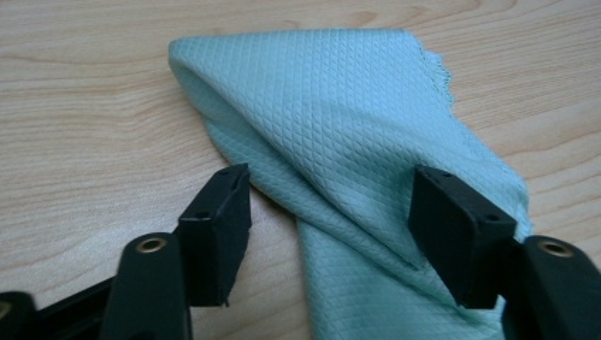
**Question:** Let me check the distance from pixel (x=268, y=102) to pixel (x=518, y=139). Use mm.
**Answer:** Around 127 mm.

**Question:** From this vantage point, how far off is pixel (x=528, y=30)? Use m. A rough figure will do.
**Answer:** Around 0.20 m.

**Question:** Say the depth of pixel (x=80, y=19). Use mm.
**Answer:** Around 150 mm.

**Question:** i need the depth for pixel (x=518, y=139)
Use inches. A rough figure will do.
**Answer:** Around 6 in.

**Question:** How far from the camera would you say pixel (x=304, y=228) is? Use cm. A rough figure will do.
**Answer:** Around 10 cm.

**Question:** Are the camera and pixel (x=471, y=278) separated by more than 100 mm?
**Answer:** No.

